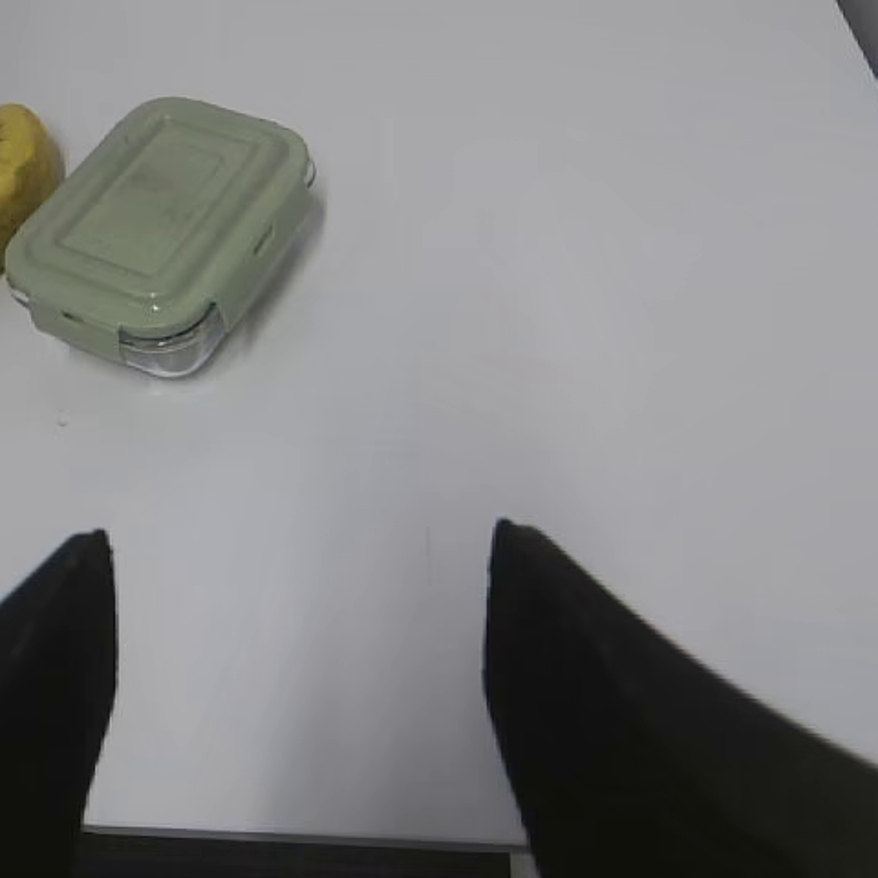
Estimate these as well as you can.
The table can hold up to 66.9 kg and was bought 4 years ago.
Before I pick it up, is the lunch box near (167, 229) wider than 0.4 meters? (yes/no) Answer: No.
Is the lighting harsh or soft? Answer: The lighting is fairly soft and even, with only faint shadows and reflections.
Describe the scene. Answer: A clear container with a pale green lid sits on a mostly empty white surface, beside a rounded yellow object cut off by the left edge. Two dark, blurry gripper fingers reach in from the bottom of the view.
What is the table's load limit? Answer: 66.9 kg
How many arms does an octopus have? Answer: Eight
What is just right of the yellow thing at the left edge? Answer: A clear food container with a green lid
